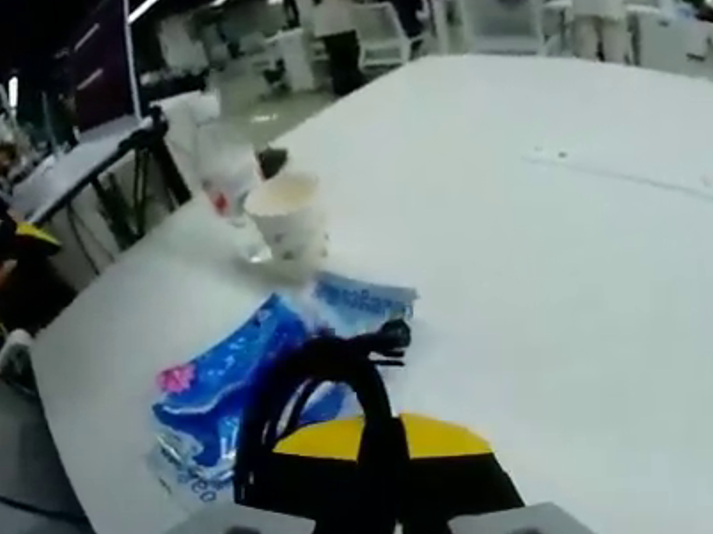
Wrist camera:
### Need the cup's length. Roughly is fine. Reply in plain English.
About 4 inches, I think.

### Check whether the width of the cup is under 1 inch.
no

